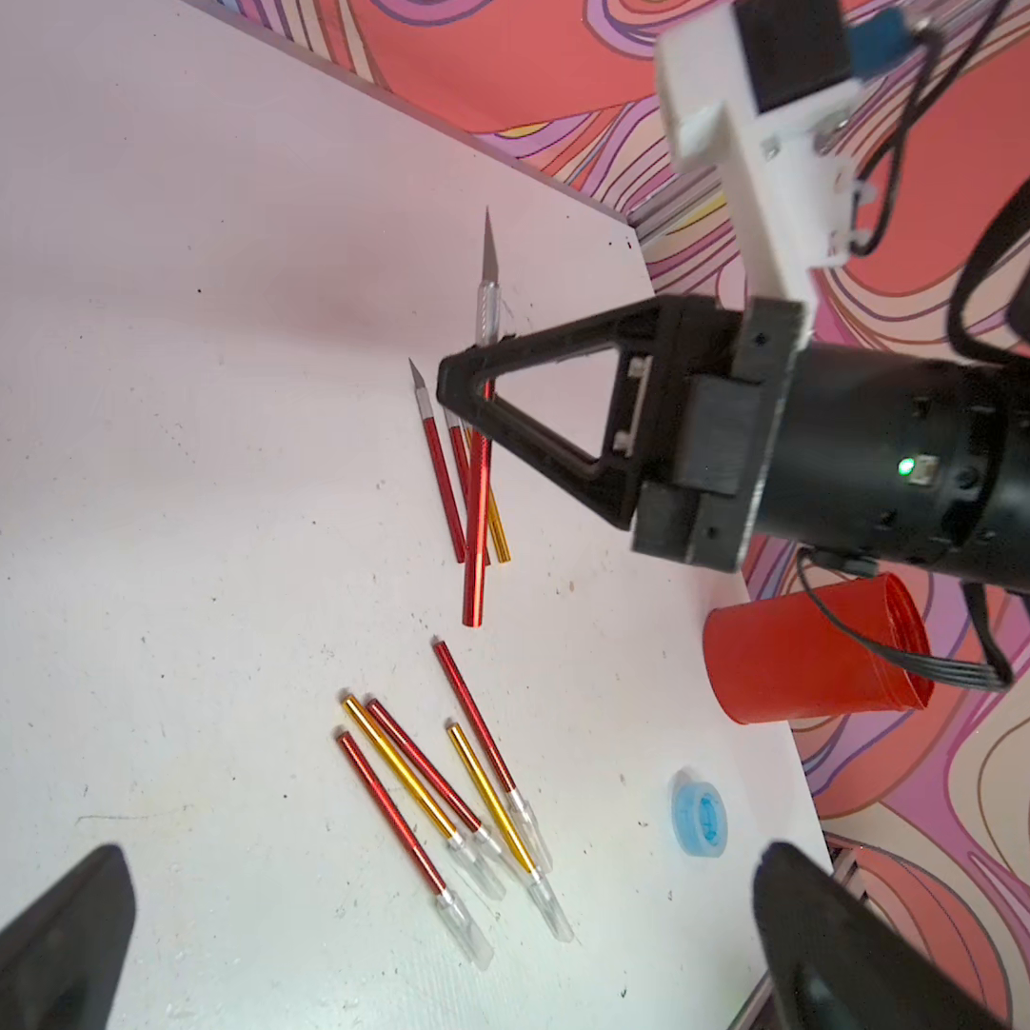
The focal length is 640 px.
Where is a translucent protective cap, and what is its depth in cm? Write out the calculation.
Position in the image: (454, 914)
Opposite edges: (439, 893), (487, 965)
Size in pixels = √((487 − 439)² + (965 − 893)²) = 87 px
Physical size ≈ 4.6 cm
Distance = focal length × physical size / size in pixels = 640 × 4.6 / 87 = 33.8 cm
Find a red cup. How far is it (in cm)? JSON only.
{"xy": [784, 667], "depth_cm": 54.6}
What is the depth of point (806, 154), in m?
0.182
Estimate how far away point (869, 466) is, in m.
0.176
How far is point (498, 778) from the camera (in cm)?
38.4
